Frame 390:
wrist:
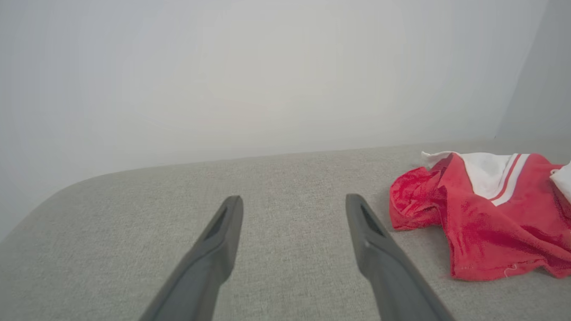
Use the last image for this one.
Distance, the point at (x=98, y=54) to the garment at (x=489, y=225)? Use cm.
60.5 centimetres
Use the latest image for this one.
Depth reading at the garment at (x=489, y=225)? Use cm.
21.4 centimetres
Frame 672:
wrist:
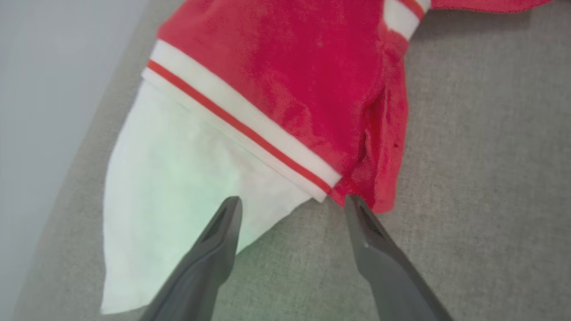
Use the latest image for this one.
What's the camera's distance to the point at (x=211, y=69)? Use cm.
11.8 centimetres
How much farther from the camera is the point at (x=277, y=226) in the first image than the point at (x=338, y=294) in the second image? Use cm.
15.3 centimetres
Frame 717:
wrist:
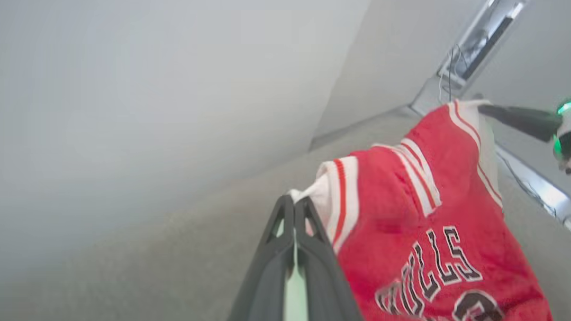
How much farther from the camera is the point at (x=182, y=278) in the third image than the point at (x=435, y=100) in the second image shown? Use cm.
11.2 centimetres
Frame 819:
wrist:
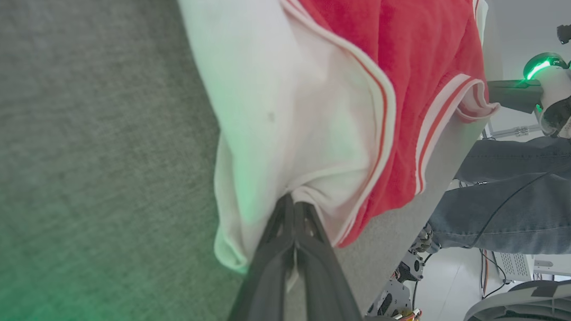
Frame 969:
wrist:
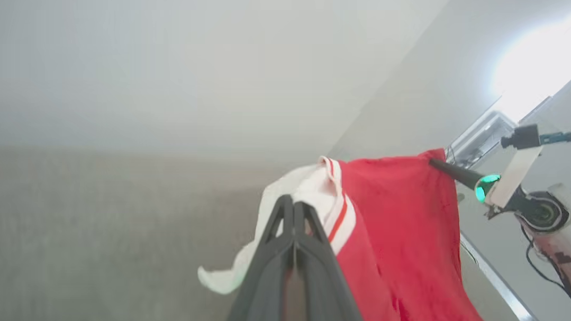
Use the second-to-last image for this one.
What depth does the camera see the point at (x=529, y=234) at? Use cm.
55.2 centimetres
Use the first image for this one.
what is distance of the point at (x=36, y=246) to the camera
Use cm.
28.4 centimetres
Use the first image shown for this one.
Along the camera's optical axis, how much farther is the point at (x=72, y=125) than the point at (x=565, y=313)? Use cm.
33.8 centimetres
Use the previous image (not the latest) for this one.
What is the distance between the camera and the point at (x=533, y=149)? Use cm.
71.7 centimetres
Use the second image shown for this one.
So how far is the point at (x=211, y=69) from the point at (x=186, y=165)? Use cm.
4.7 centimetres
